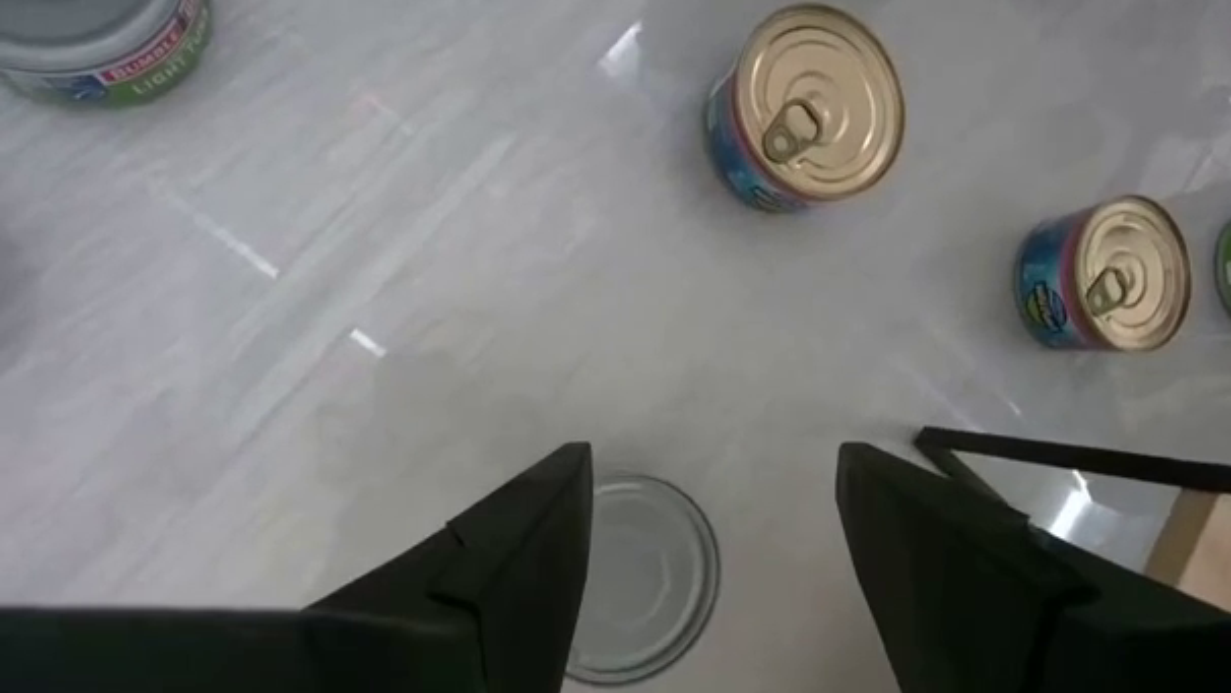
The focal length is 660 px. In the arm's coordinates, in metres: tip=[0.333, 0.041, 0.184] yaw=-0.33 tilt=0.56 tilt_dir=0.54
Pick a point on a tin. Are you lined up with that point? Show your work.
Tin: pixel (1104, 269)
Spot straight below the gripper: (517, 441)
Error right in the picture ≈ 0.300 m
Error up in the picture ≈ 0.087 m
Picture right, in the arm's axes = (cos(yaw), sin(yaw)) = (cos(-0.33), sin(-0.33)) = (0.946, -0.324)
Picture up, in the arm's axes = (-sin(yaw), cos(yaw)) = (0.324, 0.946)
Move = error right × picture right + error up × picture up = 0.300 × (0.946, -0.324) + 0.087 × (0.324, 0.946) = (0.312, -0.015) m
New position = tip + move = (0.333, 0.041) + (0.312, -0.015) = (0.645, 0.026) m
Length of the move = √(0.312² + (-0.015)²) = 0.312 m
Lined up (within 0.02 m)? 0.312 ≥ 0.02, so no
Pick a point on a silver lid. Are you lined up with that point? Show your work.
Silver lid: pixel (653, 576)
Spot straight below the gripper: (517, 441)
Error right in the picture ≈ 0.050 m
Error up in the picture ≈ -0.055 m
Picture right, in the arm's axes = (cos(yaw), sin(yaw)) = (cos(-0.33), sin(-0.33)) = (0.946, -0.324)
Picture up, in the arm's axes = (-sin(yaw), cos(yaw)) = (0.324, 0.946)
Move = error right × picture right + error up × picture up = 0.050 × (0.946, -0.324) + (-0.055) × (0.324, 0.946) = (0.029, -0.068) m
New position = tip + move = (0.333, 0.041) + (0.029, -0.068) = (0.362, -0.027) m
Length of the move = √(0.029² + (-0.068)²) = 0.074 m
Lined up (within 0.02 m)? 0.074 ≥ 0.02, so no
